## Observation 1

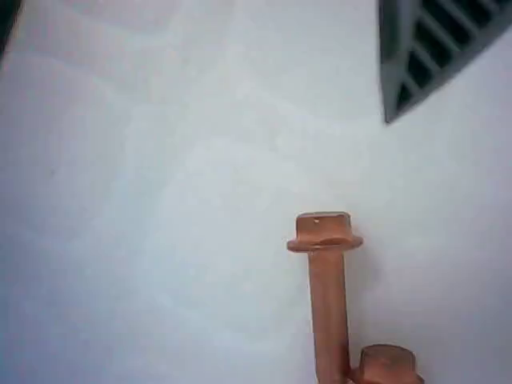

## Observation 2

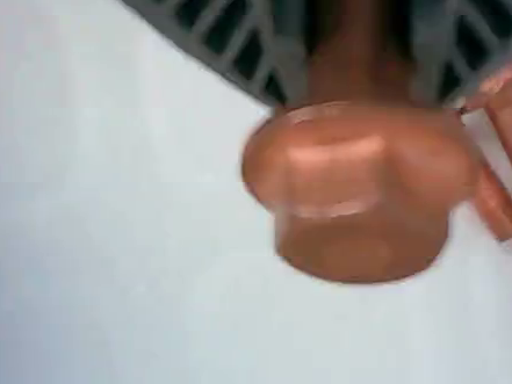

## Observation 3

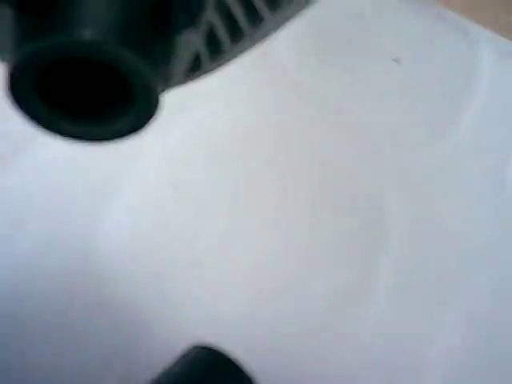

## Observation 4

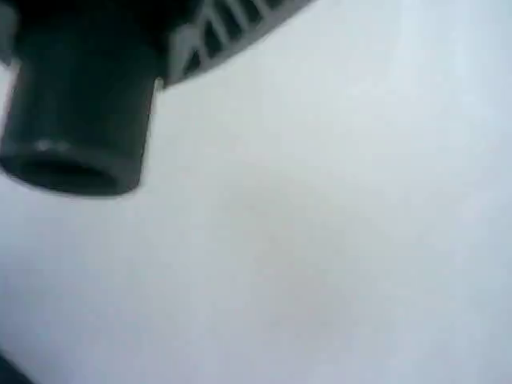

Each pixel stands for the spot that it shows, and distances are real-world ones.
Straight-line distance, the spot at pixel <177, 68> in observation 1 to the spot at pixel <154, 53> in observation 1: 0.01 m.
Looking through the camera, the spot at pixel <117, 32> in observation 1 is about 0.14 m away.
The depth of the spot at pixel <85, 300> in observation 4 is 0.23 m.
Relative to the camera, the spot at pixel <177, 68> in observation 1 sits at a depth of 0.13 m.
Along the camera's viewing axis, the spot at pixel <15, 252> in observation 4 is 0.24 m out.
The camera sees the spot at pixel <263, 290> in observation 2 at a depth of 0.27 m.
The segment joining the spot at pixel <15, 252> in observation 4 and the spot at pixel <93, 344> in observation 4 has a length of 0.08 m.
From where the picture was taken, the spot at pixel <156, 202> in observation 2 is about 0.26 m away.
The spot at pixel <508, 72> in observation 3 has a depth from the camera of 0.14 m.
